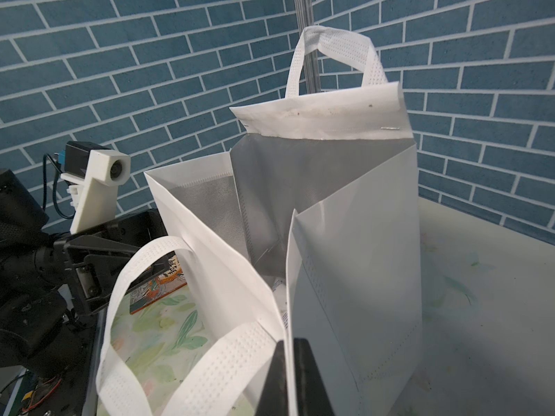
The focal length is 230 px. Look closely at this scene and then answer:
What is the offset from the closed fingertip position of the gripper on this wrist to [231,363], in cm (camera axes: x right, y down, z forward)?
(-2.7, 2.0, 2.3)

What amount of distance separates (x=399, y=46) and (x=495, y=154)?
28.5 cm

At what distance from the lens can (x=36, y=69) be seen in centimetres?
49.6

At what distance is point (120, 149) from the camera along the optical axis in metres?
0.60

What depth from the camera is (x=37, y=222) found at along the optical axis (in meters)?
0.27

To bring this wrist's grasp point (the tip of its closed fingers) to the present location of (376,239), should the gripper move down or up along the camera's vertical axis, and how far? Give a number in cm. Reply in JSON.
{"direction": "up", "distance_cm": 3.5}

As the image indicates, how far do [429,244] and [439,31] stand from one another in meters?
0.37

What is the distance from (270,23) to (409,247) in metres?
0.73

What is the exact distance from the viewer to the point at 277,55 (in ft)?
2.35

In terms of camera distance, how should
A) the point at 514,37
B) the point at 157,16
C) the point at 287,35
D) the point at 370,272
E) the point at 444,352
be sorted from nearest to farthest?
1. the point at 370,272
2. the point at 444,352
3. the point at 514,37
4. the point at 157,16
5. the point at 287,35

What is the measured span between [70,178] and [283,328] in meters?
0.26

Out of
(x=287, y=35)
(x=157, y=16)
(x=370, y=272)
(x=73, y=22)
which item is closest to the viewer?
(x=370, y=272)

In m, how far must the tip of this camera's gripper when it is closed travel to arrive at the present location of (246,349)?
0.04

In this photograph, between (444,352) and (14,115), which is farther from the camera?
(14,115)

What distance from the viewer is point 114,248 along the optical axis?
0.23 meters

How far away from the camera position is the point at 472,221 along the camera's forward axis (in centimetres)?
46.1

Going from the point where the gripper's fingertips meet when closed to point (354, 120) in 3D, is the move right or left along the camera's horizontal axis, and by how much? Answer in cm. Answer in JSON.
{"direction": "right", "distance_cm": 4.8}

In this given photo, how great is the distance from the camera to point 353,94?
14.2 centimetres

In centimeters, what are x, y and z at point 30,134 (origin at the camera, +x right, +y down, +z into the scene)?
(-52.1, -14.4, 52.2)

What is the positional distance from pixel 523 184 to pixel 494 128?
0.11 metres

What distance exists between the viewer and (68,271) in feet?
0.75

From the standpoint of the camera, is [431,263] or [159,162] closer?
[431,263]

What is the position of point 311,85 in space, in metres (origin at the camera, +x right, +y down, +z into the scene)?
(0.116, -0.377, 0.782)

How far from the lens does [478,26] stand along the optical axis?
1.248 feet

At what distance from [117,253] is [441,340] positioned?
1.335ft

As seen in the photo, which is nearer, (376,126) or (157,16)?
(376,126)

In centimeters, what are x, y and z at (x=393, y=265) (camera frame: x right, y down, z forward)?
(8.3, 3.8, 16.3)
